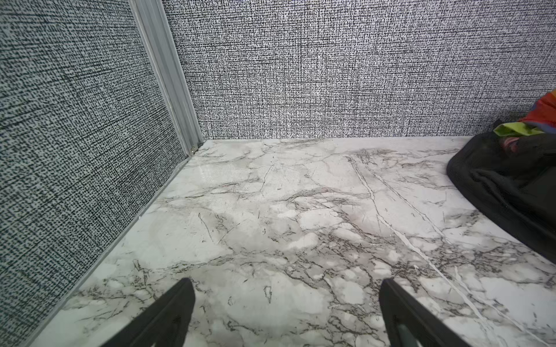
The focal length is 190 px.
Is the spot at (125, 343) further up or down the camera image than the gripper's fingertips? down
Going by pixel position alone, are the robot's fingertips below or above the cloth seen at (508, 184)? below
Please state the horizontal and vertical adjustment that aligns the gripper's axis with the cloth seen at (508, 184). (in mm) 295 to the right, then 33 down
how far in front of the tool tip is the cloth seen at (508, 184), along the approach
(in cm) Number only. 15.8
